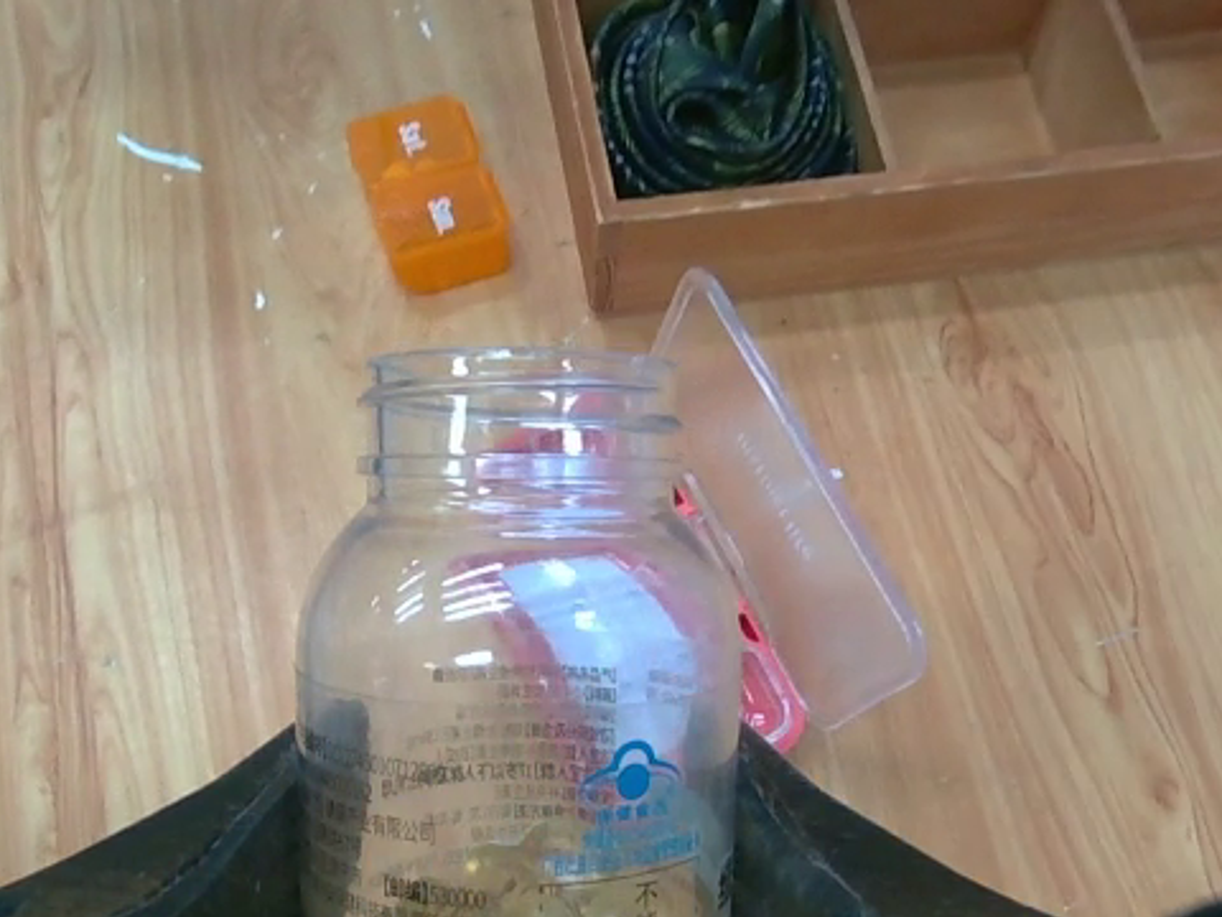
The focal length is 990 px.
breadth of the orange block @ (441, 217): 4.0 centimetres.
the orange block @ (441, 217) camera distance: 30.6 centimetres.
